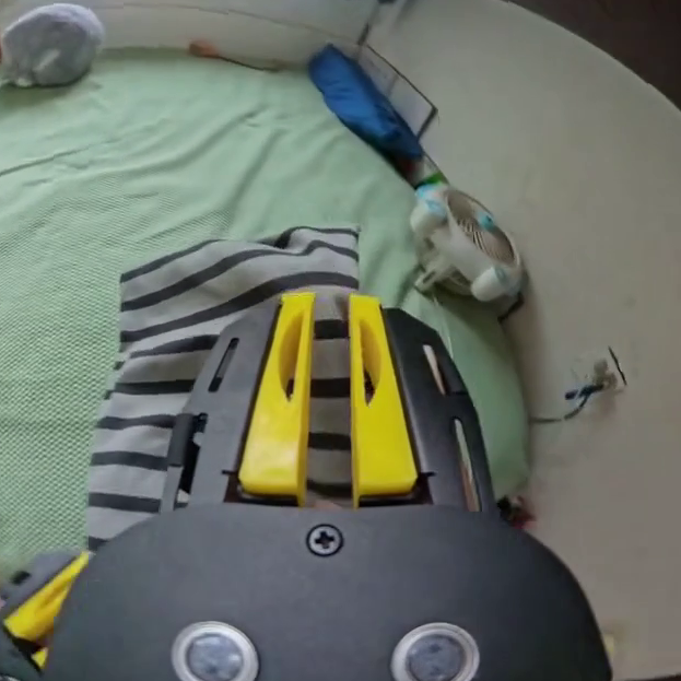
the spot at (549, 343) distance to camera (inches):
24
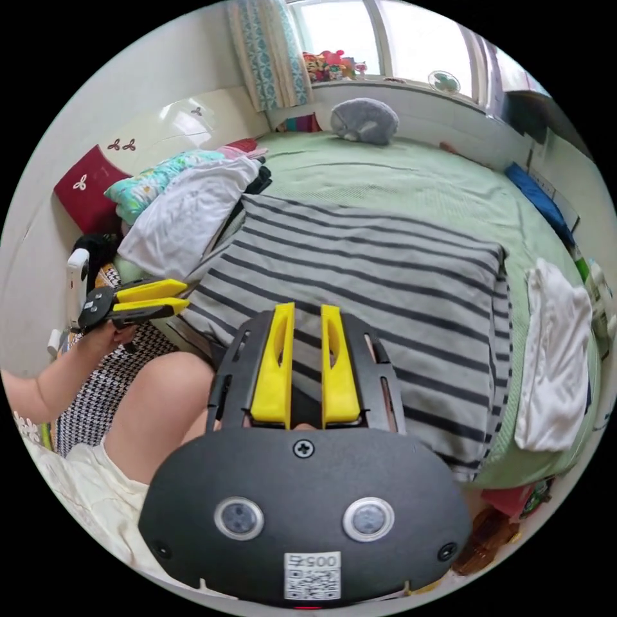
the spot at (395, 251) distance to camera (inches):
9
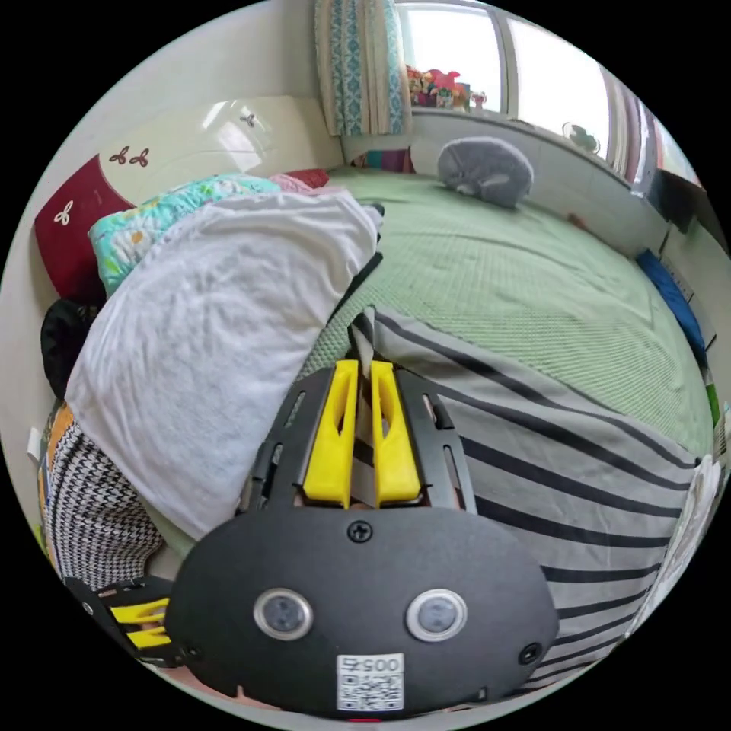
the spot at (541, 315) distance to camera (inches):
9
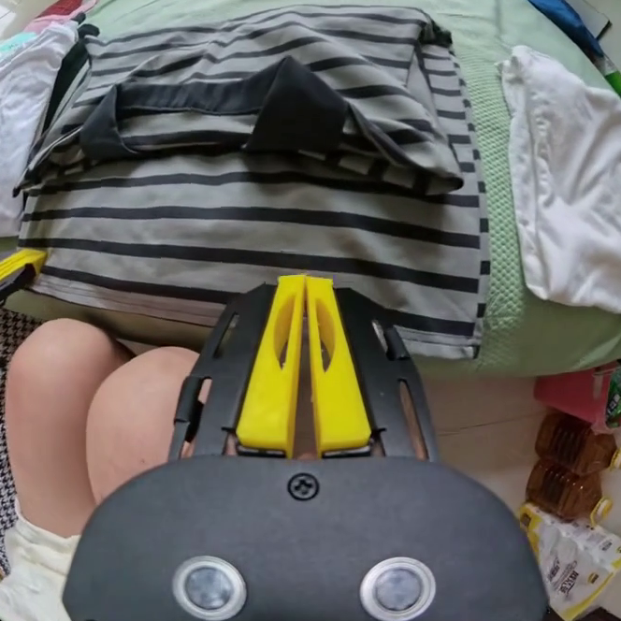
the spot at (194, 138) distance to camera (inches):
7
